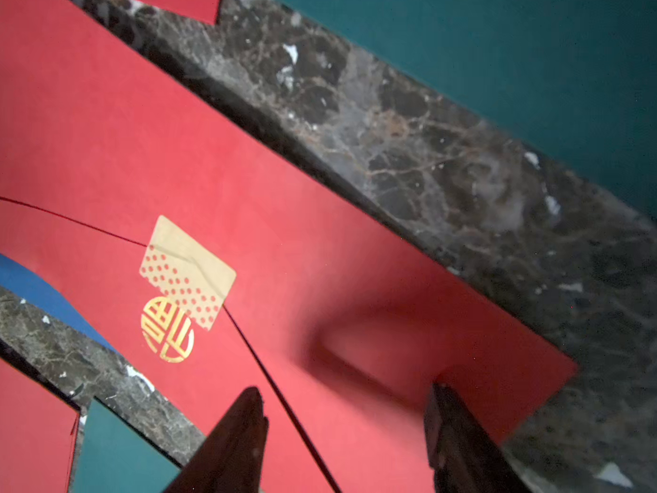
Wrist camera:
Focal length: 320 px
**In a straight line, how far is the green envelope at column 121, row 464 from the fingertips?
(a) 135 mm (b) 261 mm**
a

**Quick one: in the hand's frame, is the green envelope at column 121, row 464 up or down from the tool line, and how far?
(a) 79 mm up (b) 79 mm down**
b

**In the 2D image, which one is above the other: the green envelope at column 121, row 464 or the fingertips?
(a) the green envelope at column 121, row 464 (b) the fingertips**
b

